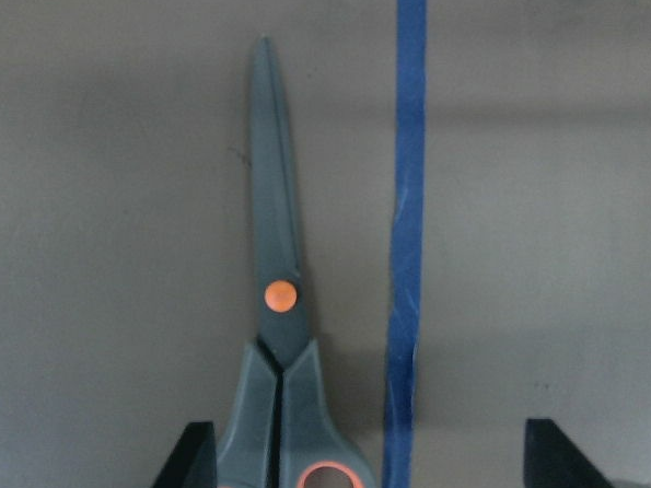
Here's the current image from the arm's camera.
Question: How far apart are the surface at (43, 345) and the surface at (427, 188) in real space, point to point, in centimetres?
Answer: Between the surface at (43, 345) and the surface at (427, 188), the distance is 14 centimetres.

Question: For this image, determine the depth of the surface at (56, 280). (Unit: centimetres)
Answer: From the viewpoint of this photo, the surface at (56, 280) is 16 centimetres away.

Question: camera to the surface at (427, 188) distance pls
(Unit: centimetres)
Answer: The surface at (427, 188) appears at a camera distance of 17 centimetres.

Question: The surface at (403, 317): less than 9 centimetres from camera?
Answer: No

